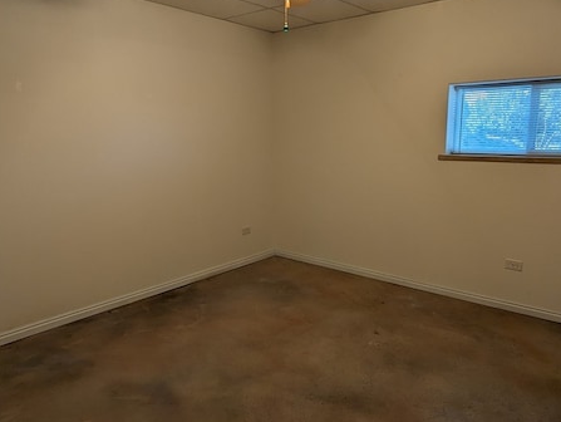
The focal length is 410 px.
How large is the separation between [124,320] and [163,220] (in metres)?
0.98

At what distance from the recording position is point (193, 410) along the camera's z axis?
7.46 feet

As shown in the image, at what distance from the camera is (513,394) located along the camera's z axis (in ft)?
7.67

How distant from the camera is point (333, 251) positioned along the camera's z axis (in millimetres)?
4548

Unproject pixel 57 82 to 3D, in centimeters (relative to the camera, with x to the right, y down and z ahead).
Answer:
(-164, -95, 307)

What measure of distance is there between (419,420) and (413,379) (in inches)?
14.0

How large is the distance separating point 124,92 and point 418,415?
125 inches

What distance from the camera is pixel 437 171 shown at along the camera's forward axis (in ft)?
12.0

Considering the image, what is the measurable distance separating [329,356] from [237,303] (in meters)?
1.16

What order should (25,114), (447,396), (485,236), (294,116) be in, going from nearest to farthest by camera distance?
(447,396)
(25,114)
(485,236)
(294,116)

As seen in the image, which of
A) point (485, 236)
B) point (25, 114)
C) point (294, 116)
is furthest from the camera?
point (294, 116)

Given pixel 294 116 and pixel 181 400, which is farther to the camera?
pixel 294 116

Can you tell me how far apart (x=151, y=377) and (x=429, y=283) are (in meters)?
2.57

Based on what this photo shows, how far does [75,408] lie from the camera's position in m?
2.31

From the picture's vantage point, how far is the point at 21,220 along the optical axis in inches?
119

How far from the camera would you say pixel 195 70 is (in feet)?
13.0

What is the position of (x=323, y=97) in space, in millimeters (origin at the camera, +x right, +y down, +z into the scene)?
(457, -1208, 4343)

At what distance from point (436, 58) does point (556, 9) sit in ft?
2.98

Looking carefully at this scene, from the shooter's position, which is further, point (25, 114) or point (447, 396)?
point (25, 114)

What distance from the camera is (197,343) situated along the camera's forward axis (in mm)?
2987

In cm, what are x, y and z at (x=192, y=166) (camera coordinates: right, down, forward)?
(-86, -44, 408)

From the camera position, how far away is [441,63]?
11.5 feet

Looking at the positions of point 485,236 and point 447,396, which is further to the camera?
point 485,236
